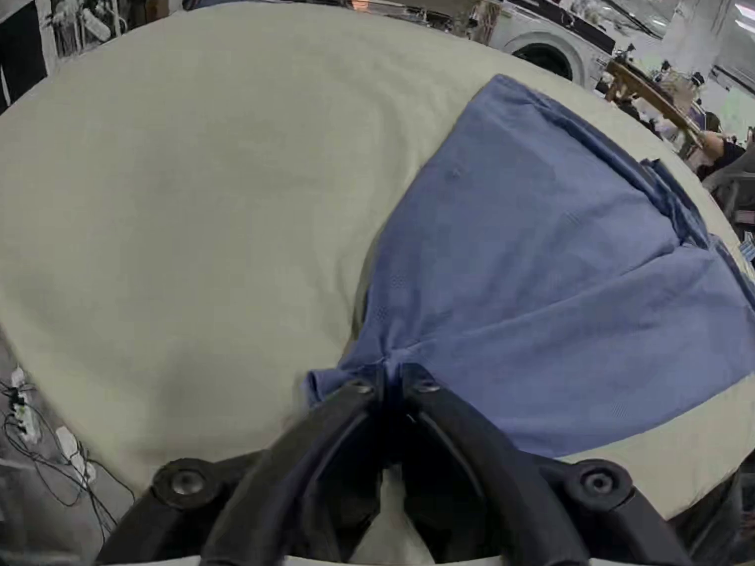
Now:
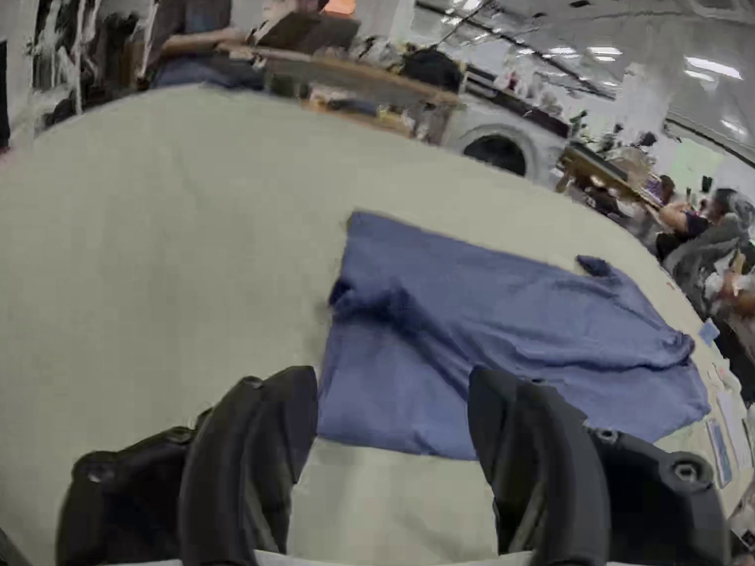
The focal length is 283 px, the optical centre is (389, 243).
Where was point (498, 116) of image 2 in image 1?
[543, 25]
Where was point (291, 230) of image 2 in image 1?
[368, 53]
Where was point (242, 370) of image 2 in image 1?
[340, 100]
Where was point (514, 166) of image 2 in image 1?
[560, 73]
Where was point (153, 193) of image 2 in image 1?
[236, 39]
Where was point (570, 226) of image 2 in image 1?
[615, 118]
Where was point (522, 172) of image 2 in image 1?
[569, 79]
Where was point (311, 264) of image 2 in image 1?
[390, 67]
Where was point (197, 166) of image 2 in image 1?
[271, 28]
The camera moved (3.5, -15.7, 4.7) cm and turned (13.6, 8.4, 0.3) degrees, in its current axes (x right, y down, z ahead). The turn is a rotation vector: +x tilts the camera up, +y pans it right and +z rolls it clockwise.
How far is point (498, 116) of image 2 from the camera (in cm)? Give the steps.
Match in image 1: (543, 25)
Lens distortion: too large to triangulate
Estimated depth ≈ 111.3 cm
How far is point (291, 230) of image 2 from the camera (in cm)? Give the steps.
Match in image 1: (368, 53)
Lens distortion: too large to triangulate
Estimated depth ≈ 32.1 cm
